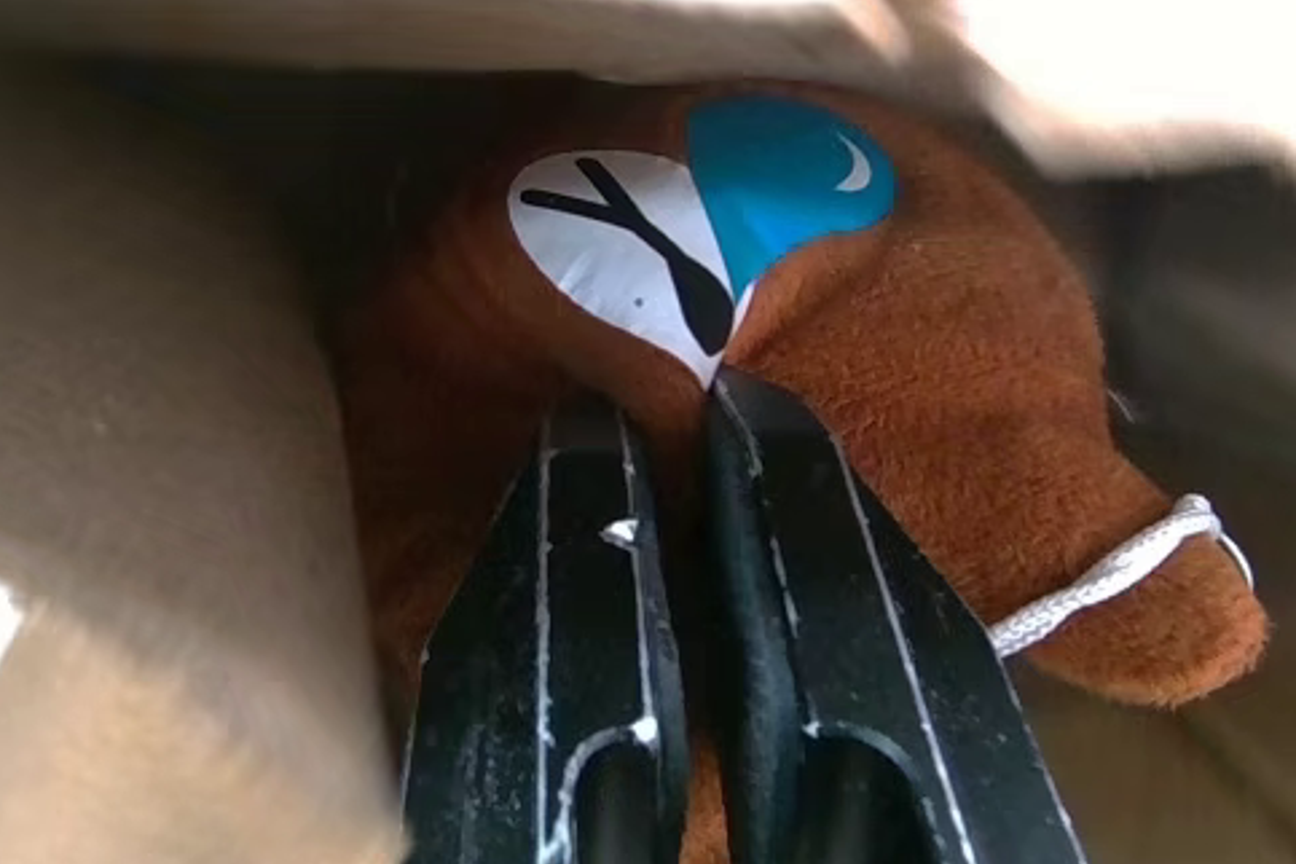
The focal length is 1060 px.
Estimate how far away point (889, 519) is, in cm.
6.9
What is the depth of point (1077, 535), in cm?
9.2
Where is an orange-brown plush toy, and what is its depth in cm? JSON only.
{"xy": [806, 240], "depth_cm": 10.1}
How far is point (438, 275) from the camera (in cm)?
9.7
